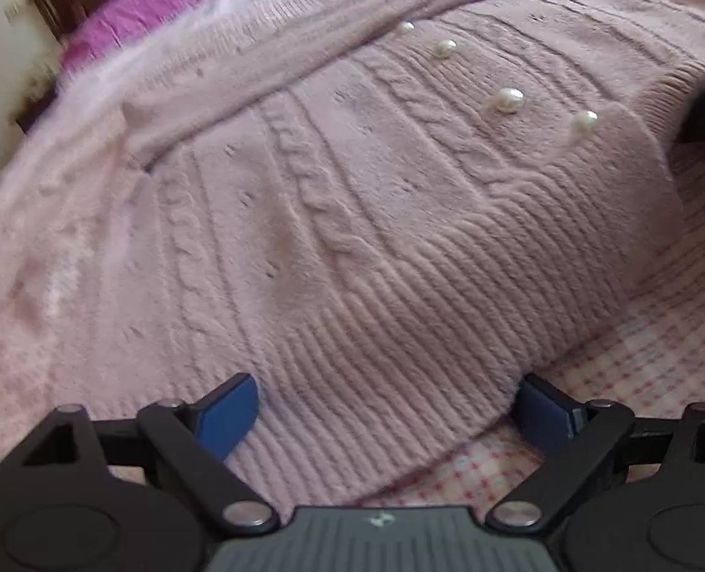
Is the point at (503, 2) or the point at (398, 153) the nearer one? the point at (398, 153)
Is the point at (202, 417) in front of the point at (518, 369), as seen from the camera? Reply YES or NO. YES
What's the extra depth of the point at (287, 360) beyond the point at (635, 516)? 3.8 inches
